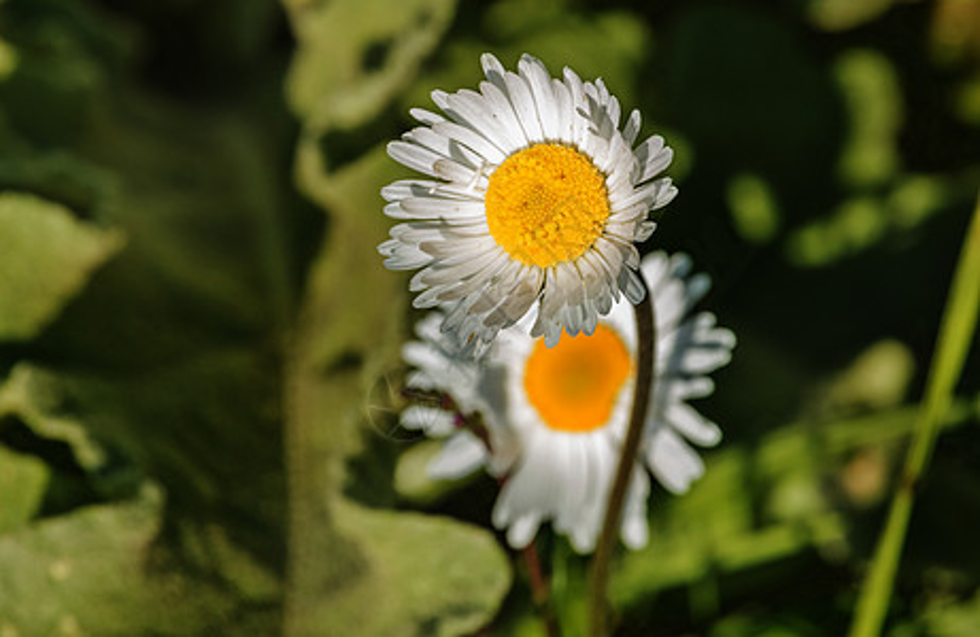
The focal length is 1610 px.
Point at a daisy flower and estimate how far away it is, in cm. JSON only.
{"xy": [577, 410], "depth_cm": 12.9}
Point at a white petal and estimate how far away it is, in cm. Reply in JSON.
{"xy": [458, 457], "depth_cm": 13.0}
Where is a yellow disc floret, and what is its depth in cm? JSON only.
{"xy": [547, 204], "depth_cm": 10.1}
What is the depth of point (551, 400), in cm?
12.9
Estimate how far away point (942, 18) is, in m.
0.174
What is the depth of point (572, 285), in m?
0.101
